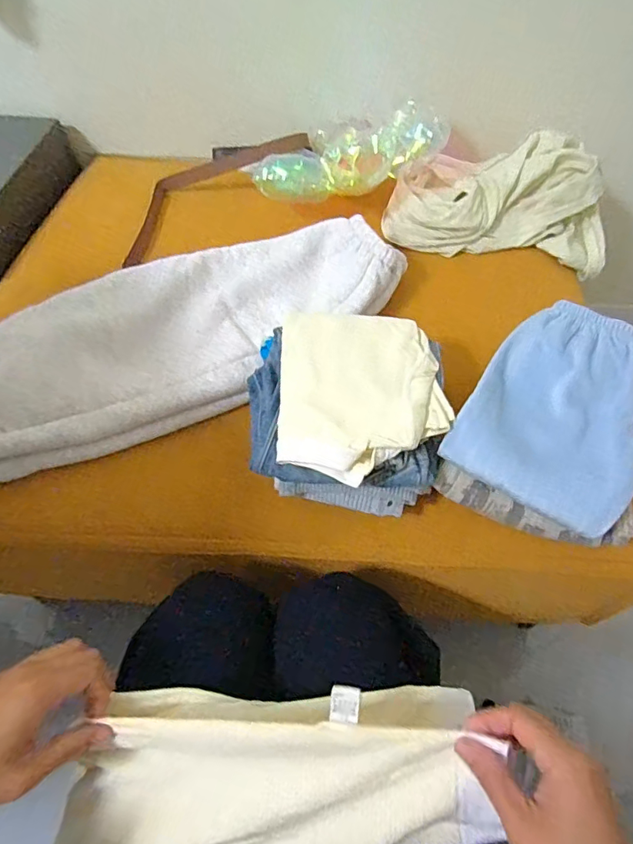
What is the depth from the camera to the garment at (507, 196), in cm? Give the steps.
Edge pixels: (383, 211), (606, 248)
Real span across the view ~ 34.8 cm
Span in pixels = sqrt((606 - 383)**2 + (248 - 211)**2) = 226 px
Focal length ~ 510 px
Depth = focal length * real span / span in pixels = 510 * 34.8 / 226 = 78.5 cm
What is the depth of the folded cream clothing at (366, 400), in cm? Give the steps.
Edge pixels: (278, 411), (454, 411)
Real span across the view ~ 17.4 cm
Span in pixels = 454 - 278 = 176 px
Depth = focal length * real span / span in pixels = 510 * 17.4 / 176 = 50.4 cm
